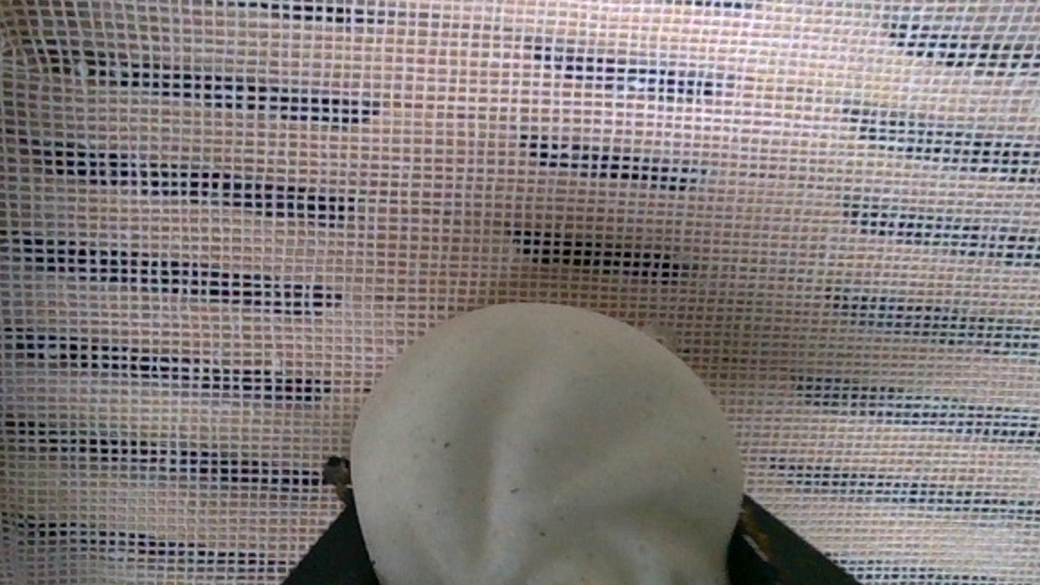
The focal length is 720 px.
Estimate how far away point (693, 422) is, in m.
0.081
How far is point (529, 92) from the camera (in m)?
0.104
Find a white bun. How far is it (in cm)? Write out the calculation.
Pixel: (547, 528)
Opposite edges: (364, 537), (729, 537)
Apparent size = 729 - 364 = 365 px
True size ≈ 4.0 cm
Depth = focal length * true size / apparent size = 720 * 4.0 / 365 = 7.9 cm
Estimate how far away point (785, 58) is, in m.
0.105
